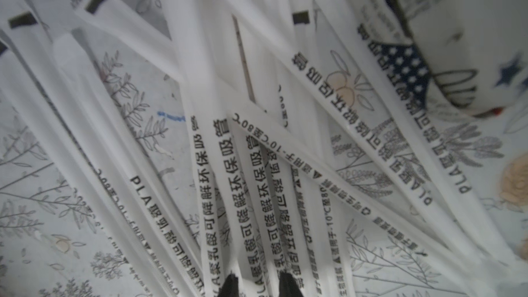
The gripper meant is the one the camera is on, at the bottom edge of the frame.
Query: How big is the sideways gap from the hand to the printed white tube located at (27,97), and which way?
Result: left by 114 mm
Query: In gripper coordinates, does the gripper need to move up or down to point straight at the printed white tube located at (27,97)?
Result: up
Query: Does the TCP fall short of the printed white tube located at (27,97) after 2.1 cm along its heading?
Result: yep
